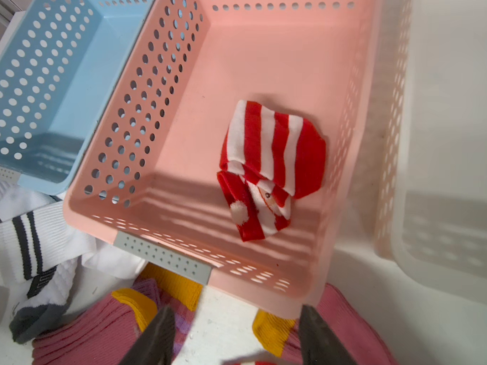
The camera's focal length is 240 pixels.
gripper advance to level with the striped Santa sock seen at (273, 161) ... 5.0 inches
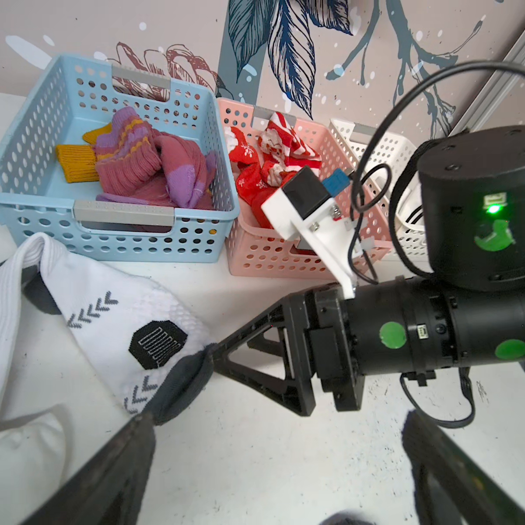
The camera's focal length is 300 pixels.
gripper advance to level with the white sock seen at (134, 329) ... 5.9 inches
